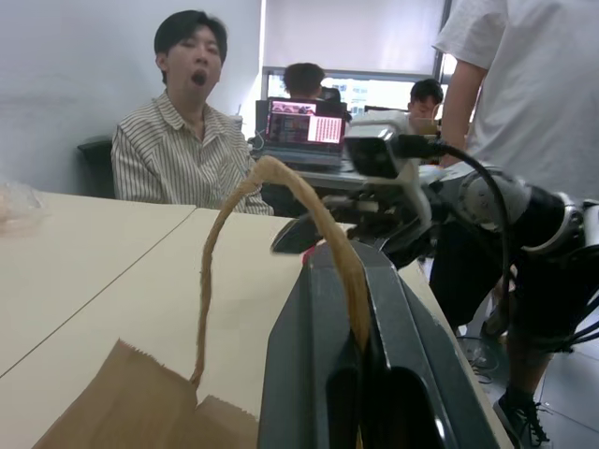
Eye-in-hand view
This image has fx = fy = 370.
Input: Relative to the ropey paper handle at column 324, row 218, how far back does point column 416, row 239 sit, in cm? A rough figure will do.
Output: 24 centimetres
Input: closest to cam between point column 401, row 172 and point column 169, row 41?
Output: Point column 401, row 172
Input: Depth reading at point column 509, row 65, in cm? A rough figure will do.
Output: 82 centimetres
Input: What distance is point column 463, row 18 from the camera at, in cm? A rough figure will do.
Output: 84 centimetres
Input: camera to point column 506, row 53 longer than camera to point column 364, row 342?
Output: Yes
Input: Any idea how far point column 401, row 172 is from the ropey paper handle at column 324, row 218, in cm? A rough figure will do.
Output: 21 centimetres
